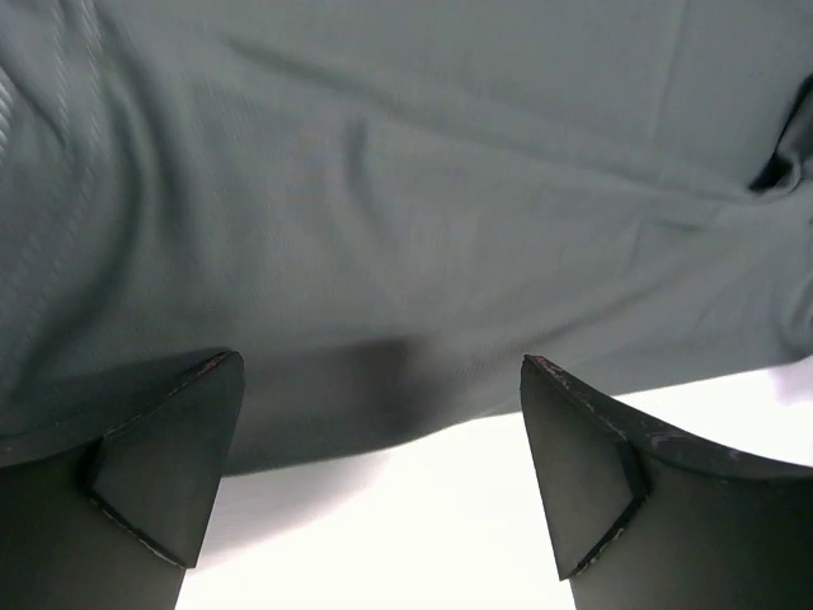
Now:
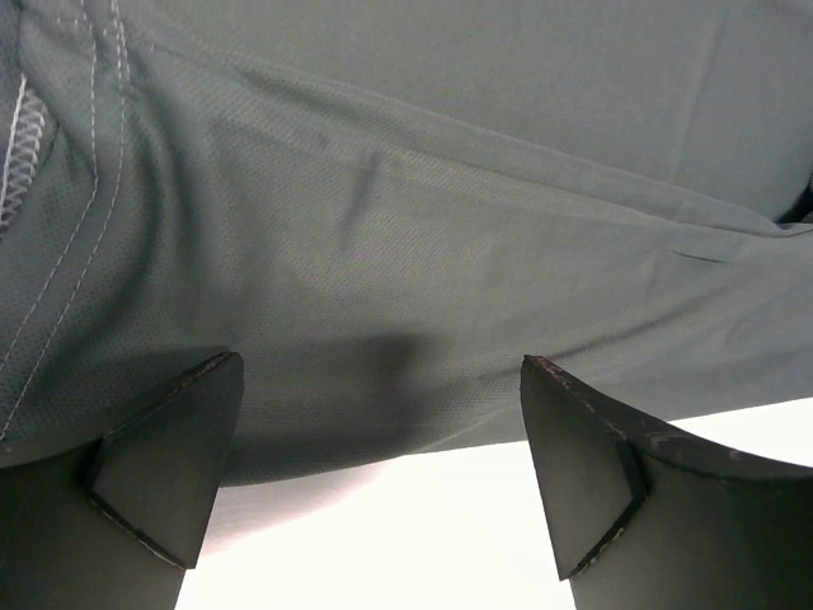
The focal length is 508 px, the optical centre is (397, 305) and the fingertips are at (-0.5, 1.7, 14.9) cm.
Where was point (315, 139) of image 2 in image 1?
[301, 105]
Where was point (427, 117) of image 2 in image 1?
[410, 82]
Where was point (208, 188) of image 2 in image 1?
[190, 159]
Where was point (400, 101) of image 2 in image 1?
[383, 65]
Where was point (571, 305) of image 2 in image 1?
[558, 278]
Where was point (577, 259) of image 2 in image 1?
[563, 230]
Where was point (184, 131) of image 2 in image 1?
[161, 96]
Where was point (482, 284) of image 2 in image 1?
[471, 259]
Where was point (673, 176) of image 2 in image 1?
[651, 140]
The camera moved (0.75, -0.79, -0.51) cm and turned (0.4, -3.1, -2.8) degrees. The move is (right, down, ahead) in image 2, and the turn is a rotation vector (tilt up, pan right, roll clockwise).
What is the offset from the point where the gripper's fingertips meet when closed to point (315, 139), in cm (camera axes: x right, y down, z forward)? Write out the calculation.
Same point in image 1: (301, 105)
Lens distortion: small
Corrected for the turn = (301, 105) rotated by (-0.4, 3.1, 2.8) degrees = (339, 107)
Disparity in y = 107 - 139 = -32 px
Pixels from centre = 107 - 305 = -198 px
Depth = (focal length × move down - pixels from centre × move ahead) / disparity = (508 × (-0.79) - (-198) × (-0.51)) / (-32) = (-401.32 - 100.98) / (-32) = -502.3 / (-32) = 15.7 cm
Right of the camera = (x - centre x) × depth / focal length = (315 - 397) × 15.7 / 508 = -2.5 cm
Down from the camera = (y - centre y) × depth / focal length = (139 - 305) × 15.7 / 508 = -5.1 cm
From the fingertips = (right, down, depth) - fingertips = (-2.5, -5.1, 15.7) - (-0.5, 1.7, 14.9) = (-2.0, -6.8, 0.8) cm
Between the fingers? no
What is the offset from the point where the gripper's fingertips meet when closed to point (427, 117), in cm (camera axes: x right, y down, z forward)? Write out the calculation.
Same point in image 1: (410, 82)
Lens distortion: small
Corrected for the turn = (410, 82) rotated by (-0.4, 3.1, 2.8) degrees = (448, 87)
Disparity in y = 87 - 117 = -30 px
Pixels from centre = 87 - 305 = -218 px
Depth = (focal length × move down - pixels from centre × move ahead) / disparity = (508 × (-0.79) - (-218) × (-0.51)) / (-30) = (-401.32 - 111.18) / (-30) = -512.5 / (-30) = 17.1 cm
Right of the camera = (x - centre x) × depth / focal length = (427 - 397) × 17.1 / 508 = 1.0 cm
Down from the camera = (y - centre y) × depth / focal length = (117 - 305) × 17.1 / 508 = -6.3 cm
From the fingertips = (right, down, depth) - fingertips = (1.0, -6.3, 17.1) - (-0.5, 1.7, 14.9) = (1.5, -8.0, 2.2) cm
Between the fingers? no
